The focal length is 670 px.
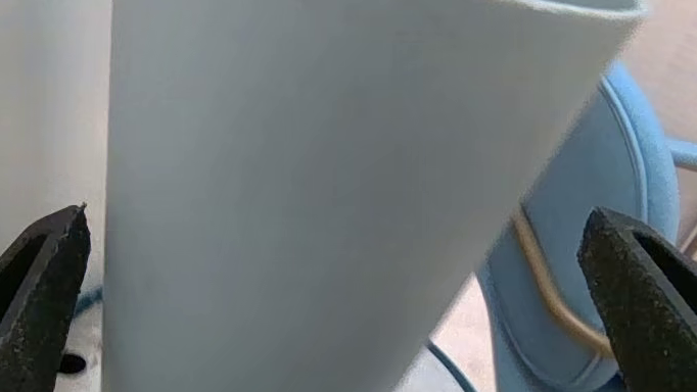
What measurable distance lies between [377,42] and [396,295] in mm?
44

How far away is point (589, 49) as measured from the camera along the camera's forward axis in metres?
0.091

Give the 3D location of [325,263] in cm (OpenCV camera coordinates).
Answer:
(-0.4, 1.0, 9.9)

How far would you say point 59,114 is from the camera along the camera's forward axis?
0.136 m

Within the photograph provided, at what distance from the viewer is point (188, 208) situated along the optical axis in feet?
0.327

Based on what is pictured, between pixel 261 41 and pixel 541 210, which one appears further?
pixel 541 210

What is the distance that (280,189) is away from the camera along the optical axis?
92 mm

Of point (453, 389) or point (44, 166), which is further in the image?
point (453, 389)

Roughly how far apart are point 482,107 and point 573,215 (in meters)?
0.663

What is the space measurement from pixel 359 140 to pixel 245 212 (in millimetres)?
21

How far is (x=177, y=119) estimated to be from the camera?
93 mm

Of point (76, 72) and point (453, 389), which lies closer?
point (76, 72)

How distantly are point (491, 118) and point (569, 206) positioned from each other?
661mm

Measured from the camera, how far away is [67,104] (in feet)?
0.452

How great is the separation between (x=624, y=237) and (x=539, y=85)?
0.039m

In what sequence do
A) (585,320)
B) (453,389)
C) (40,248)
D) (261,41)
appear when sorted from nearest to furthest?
(261,41), (40,248), (453,389), (585,320)

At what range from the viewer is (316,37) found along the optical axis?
0.078 metres

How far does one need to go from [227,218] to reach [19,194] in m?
0.057

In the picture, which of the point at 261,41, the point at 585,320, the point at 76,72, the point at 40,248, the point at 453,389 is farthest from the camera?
the point at 585,320

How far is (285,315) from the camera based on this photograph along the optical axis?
105 millimetres

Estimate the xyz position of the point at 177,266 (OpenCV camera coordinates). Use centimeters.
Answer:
(-2.8, 1.2, 10.6)

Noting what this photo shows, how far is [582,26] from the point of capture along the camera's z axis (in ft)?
0.283

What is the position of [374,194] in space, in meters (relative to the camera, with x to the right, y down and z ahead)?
(0.003, 0.000, 0.093)
